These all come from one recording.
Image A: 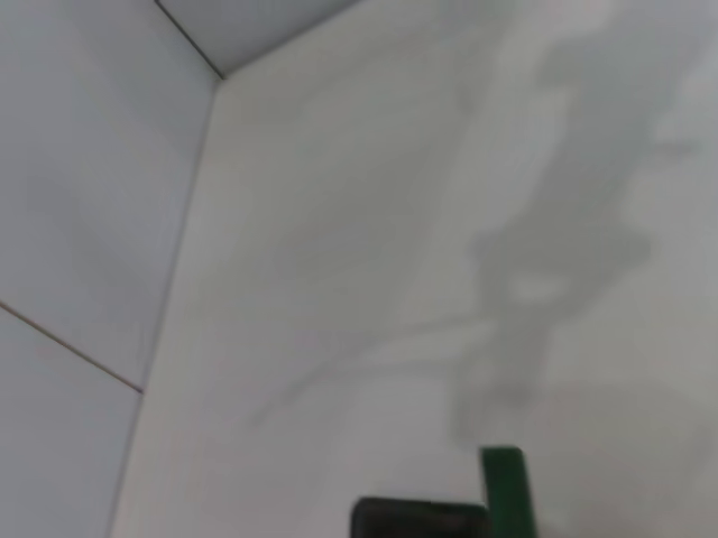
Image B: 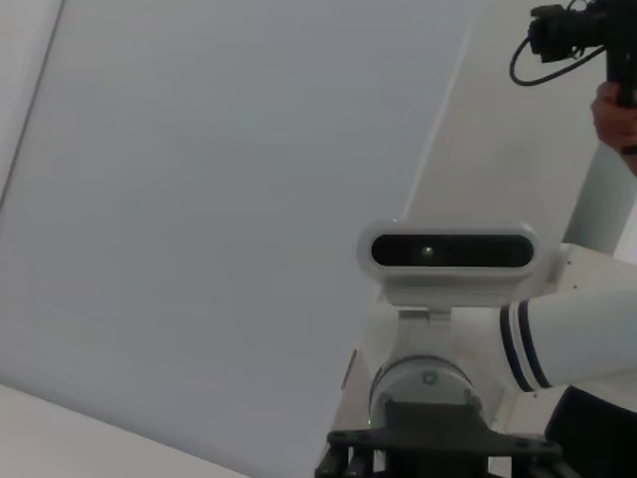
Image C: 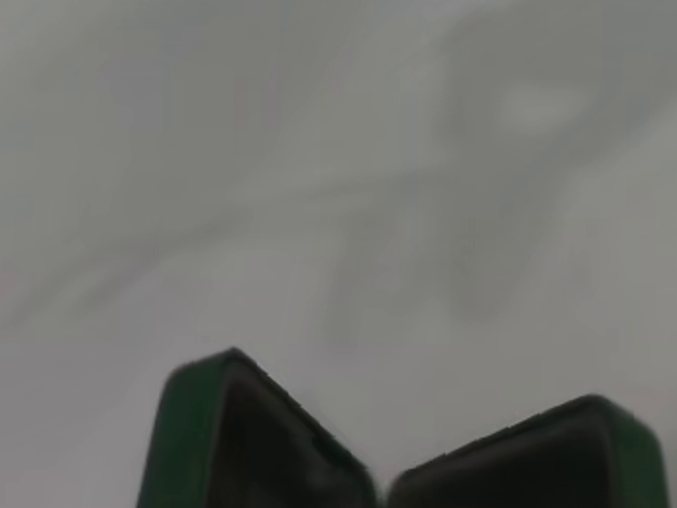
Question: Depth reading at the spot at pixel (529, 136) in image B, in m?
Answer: 1.799 metres

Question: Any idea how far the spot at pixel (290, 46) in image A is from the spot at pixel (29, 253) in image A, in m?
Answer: 0.366 metres

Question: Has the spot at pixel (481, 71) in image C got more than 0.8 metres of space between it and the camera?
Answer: No

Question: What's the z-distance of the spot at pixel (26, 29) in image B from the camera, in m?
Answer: 0.837 metres

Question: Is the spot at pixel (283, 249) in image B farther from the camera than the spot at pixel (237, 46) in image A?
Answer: Yes

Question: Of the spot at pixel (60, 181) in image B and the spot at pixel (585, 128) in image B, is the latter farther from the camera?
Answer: Yes

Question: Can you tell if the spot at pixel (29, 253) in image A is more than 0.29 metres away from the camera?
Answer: Yes

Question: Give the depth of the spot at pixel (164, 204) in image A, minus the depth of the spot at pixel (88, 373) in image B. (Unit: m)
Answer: -0.304 metres

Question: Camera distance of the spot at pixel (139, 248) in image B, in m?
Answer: 0.902 metres

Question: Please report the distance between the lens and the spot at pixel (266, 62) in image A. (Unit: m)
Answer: 0.718 metres

